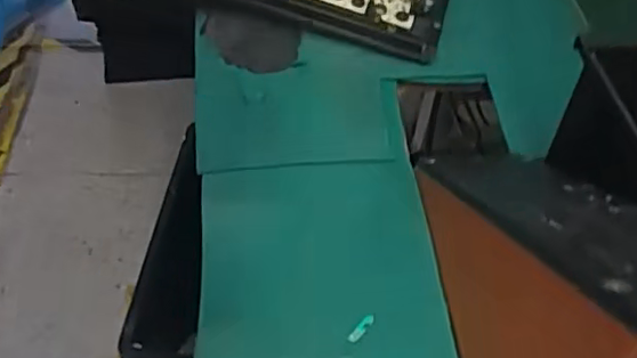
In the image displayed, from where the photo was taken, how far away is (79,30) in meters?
1.615

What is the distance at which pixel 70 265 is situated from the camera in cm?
129.7

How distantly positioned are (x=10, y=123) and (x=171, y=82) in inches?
14.26

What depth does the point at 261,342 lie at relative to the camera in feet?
1.596

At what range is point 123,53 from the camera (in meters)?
1.496

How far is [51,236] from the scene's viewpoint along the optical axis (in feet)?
4.360

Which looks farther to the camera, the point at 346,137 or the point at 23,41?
the point at 23,41

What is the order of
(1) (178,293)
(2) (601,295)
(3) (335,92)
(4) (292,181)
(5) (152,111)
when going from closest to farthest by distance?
(2) (601,295) < (4) (292,181) < (3) (335,92) < (1) (178,293) < (5) (152,111)

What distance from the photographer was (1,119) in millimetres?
1515

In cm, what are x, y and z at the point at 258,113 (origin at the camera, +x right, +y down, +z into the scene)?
(-4.6, -5.0, 51.3)

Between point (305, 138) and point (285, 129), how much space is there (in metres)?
0.017

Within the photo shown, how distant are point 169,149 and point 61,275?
1.097 feet

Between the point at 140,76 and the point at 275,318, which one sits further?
the point at 140,76

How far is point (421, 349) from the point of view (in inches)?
18.88

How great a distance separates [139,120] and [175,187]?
552mm

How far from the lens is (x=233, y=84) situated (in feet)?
1.708

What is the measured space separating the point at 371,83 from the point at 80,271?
929 mm

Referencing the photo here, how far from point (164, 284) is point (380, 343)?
465mm

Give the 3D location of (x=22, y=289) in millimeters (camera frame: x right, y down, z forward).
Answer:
(-538, 198, 1233)

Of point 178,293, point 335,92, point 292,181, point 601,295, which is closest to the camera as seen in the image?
point 601,295

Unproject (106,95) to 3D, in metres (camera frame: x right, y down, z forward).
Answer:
(-0.488, -0.193, 1.547)

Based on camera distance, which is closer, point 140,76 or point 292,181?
point 292,181

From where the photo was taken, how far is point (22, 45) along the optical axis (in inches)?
62.83
